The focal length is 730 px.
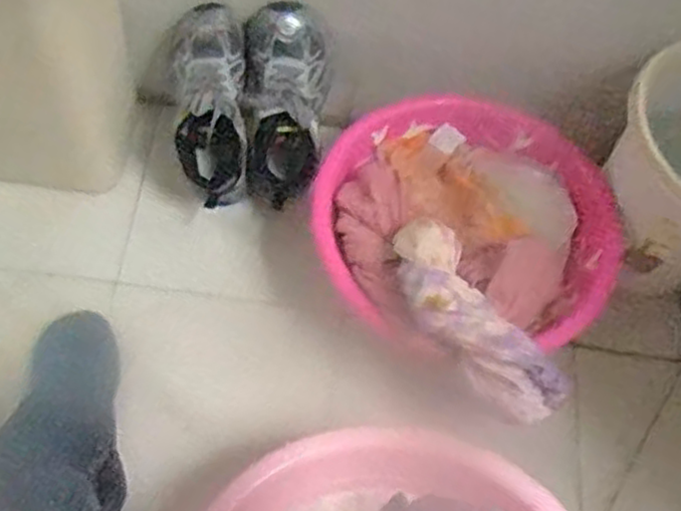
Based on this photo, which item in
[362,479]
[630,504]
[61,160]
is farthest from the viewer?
[61,160]

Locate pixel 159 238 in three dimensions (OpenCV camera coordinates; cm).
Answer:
(-24.3, -2.1, 96.1)

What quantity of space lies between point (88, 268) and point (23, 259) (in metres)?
0.084

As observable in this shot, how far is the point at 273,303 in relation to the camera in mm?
988

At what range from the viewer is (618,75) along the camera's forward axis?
3.201 feet

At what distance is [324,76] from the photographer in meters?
0.949

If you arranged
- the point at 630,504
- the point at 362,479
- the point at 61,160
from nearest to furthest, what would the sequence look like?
the point at 362,479, the point at 630,504, the point at 61,160

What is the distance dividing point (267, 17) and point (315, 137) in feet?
0.503

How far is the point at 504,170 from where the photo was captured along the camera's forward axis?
3.205 ft

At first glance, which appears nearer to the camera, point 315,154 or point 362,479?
point 362,479

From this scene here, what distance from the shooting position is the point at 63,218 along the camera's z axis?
0.962 m

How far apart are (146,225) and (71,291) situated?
0.431ft

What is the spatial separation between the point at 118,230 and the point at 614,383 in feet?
2.209

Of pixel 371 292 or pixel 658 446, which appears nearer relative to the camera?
pixel 371 292

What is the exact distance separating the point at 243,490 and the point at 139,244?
398 mm

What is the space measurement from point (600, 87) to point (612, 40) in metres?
0.065

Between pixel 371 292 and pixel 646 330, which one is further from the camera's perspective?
pixel 646 330

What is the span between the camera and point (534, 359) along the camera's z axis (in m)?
0.741

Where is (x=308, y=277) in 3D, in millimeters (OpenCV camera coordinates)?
(-46, 32, 989)

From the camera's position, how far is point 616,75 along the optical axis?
97.8 centimetres

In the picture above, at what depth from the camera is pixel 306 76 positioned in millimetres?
910

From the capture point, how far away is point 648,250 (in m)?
0.881

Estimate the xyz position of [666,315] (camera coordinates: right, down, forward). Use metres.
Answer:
(0.426, 0.082, 0.991)
